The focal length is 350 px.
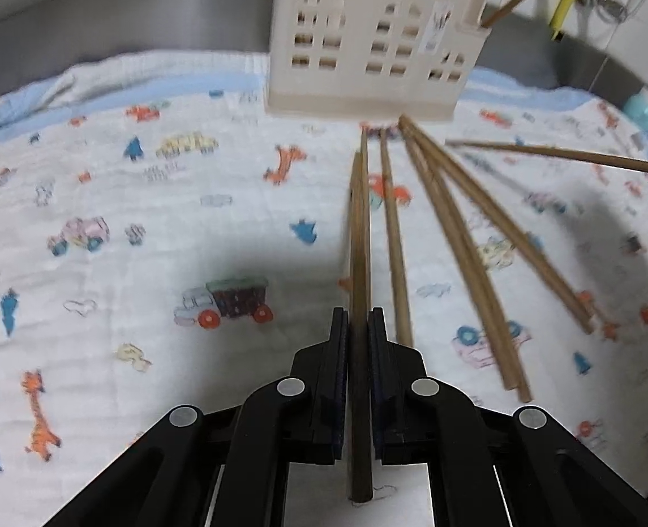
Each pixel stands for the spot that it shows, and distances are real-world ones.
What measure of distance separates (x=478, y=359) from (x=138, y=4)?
0.415 m

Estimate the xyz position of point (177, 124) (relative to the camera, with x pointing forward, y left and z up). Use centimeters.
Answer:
(26.2, 12.7, 11.5)

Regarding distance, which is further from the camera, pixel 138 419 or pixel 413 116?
pixel 413 116

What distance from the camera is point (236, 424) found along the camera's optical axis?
7.1 cm

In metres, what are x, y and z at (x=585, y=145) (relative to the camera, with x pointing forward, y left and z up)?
(0.358, -0.356, 0.155)

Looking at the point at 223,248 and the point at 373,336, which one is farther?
the point at 223,248

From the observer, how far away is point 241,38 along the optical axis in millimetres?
306

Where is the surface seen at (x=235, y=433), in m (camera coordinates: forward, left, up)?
(0.068, 0.020, -0.037)

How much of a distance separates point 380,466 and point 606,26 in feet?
2.513

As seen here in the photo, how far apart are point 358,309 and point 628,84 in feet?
2.227

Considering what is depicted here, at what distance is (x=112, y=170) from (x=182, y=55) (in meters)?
0.156

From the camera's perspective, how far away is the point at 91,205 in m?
0.205

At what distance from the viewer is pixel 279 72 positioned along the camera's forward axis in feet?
0.833

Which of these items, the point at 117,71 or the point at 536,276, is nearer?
the point at 536,276

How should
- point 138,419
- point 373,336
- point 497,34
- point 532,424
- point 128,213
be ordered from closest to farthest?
point 532,424
point 373,336
point 138,419
point 128,213
point 497,34

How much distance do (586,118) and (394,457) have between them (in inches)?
23.59

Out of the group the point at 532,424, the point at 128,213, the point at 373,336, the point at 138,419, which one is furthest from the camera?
the point at 128,213

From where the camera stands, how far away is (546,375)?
177mm

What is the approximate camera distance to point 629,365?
0.597 feet

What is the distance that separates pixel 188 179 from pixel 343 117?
14.9 cm

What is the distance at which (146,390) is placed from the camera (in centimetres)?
14.9

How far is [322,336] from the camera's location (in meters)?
0.180

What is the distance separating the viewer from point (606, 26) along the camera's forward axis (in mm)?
372
